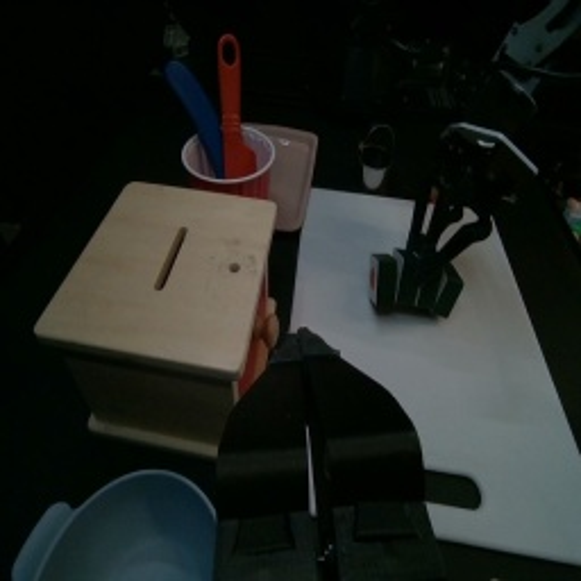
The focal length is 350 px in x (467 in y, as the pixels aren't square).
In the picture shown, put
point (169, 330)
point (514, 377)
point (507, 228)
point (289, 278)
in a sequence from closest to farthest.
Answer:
point (169, 330) → point (514, 377) → point (289, 278) → point (507, 228)

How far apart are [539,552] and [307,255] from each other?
30.2cm

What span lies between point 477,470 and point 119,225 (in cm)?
33.5

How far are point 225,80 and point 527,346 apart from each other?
381 mm

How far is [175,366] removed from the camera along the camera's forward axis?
219 millimetres

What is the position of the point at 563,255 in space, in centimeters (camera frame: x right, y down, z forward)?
(36.0, -3.6, 45.9)

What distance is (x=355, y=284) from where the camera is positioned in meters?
0.41

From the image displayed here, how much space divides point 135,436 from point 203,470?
0.06 meters

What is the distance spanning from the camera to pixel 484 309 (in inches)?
15.59

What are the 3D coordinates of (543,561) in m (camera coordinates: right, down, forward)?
(0.185, 0.149, 0.255)

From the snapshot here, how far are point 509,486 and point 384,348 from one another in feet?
0.45

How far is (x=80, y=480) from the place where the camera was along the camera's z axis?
0.28m

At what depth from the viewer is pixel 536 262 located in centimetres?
44.9

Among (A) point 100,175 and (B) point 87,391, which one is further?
(A) point 100,175

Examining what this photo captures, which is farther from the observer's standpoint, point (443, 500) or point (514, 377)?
point (514, 377)

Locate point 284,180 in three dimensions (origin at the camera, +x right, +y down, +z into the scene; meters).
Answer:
(-0.011, -0.127, 0.533)

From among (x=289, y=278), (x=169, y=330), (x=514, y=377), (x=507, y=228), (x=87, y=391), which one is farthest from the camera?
(x=507, y=228)

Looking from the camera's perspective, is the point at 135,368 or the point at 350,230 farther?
the point at 350,230

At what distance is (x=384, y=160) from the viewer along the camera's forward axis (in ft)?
1.71

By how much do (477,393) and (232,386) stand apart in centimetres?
24.0

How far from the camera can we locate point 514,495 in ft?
0.92

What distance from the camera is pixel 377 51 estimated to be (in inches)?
23.76

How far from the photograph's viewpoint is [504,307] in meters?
0.40
